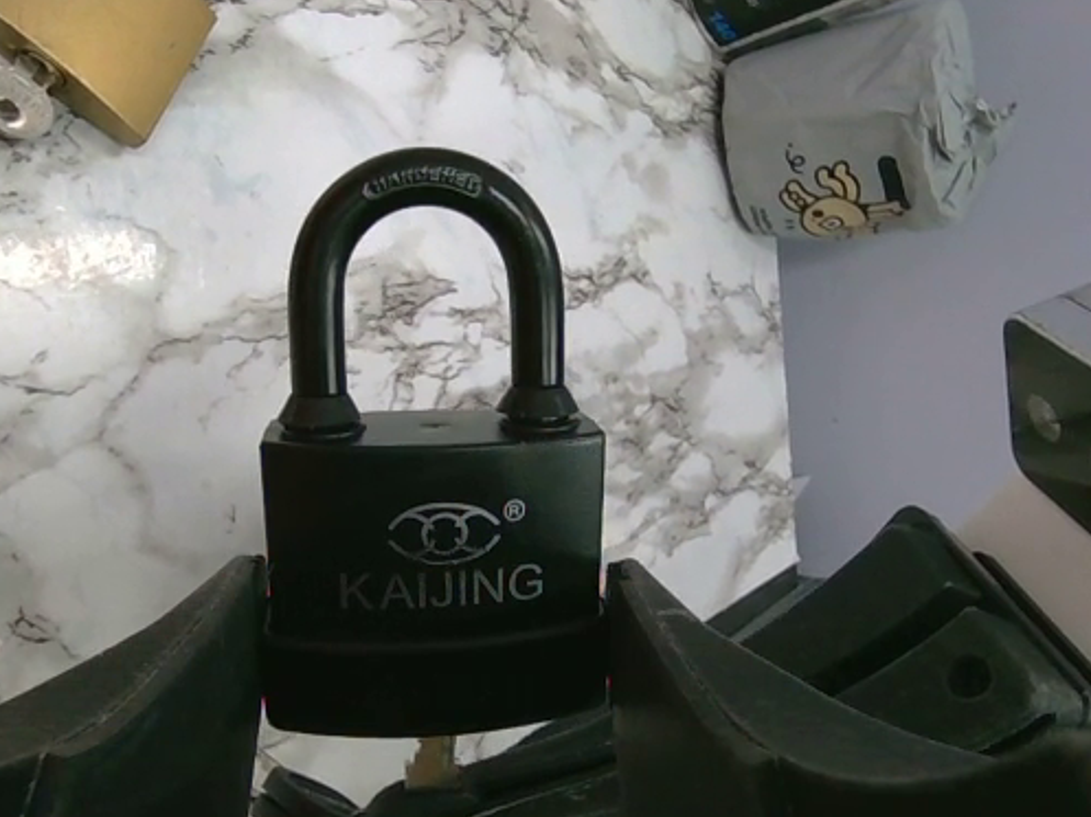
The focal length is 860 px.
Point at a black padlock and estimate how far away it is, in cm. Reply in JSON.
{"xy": [435, 539], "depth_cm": 12.8}
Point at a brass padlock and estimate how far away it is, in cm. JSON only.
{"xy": [104, 7], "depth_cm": 23.7}
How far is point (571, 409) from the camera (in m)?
0.14
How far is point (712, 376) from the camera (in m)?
0.51
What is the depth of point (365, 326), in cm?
32.7
